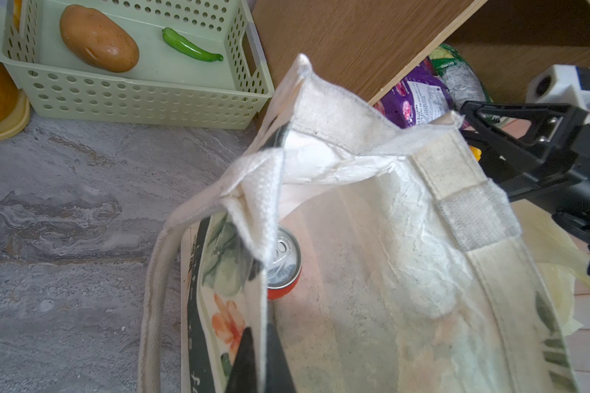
I'm about to grab the potato seen at (95, 39). How wide is it? Tell me briefly.
Approximately 2.3 inches.

Measure how far the potato seen at (95, 39) and the bag seen at (438, 312) are from each other. Answer in a sentence.
It's about 17.3 inches.

What's the range from the camera to the potato seen at (95, 39)? Tell me briefly.
About 11.9 inches.

how far is the green basket seen at (176, 91) from the green pepper seen at (174, 39) in real life
Tell me briefly.
Just about 6.1 inches.

